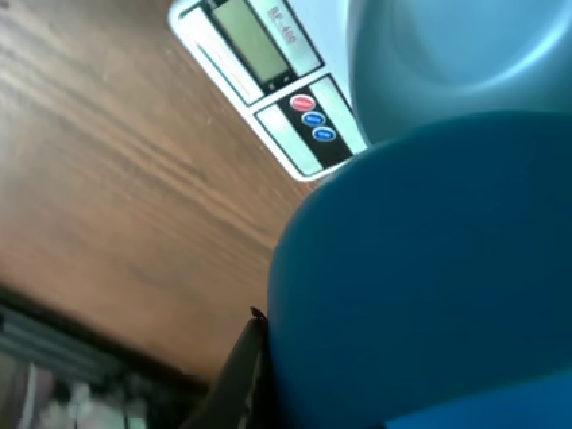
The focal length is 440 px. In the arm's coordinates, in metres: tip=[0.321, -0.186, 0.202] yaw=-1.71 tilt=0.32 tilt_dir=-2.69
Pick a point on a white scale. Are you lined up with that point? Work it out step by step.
White scale: pixel (261, 19)
Where the gripper would land: (230, 19)
Offset right in the image ≈ 0.016 m
Offset up in the image ≈ -0.001 m
Image right, in the arm's axes = (cos(yaw), sin(yaw)) = (cos(-1.71), sin(-1.71)) = (-0.139, -0.990)
Image up, in the arm's axes = (-sin(yaw), cos(yaw)) = (0.990, -0.139)
Move = offset right * image right + offset up * image up = 0.016 * (-0.139, -0.990) + (-0.001) * (0.990, -0.139) = (-0.003, -0.016) m
Goal = tip + move = (0.321, -0.186) + (-0.003, -0.016) = (0.318, -0.202) m
Length of the move = sqrt((-0.003)^2 + (-0.016)^2) = 0.016 m
Lined up (within 0.02 m)? 0.016 < 0.02, so yes
